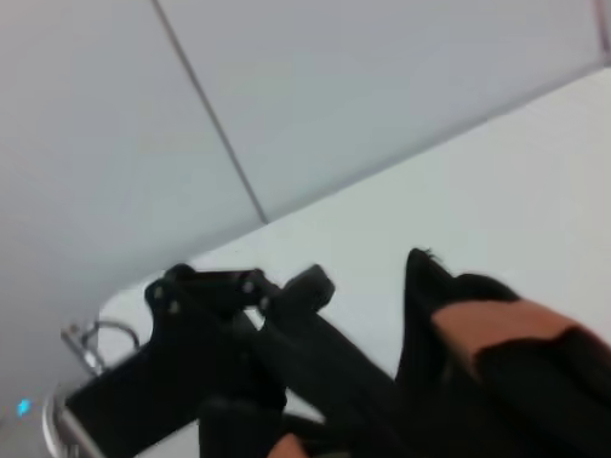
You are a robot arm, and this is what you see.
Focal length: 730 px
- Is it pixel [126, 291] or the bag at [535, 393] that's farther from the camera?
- pixel [126, 291]
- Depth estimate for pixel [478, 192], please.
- about 26.0 inches
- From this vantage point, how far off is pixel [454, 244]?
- about 24.0 inches
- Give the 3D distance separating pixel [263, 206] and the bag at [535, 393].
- about 21.3 inches
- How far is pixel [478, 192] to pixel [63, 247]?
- about 16.2 inches
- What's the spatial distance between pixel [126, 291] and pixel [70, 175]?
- about 5.1 inches
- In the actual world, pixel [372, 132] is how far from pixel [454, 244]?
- about 7.4 inches
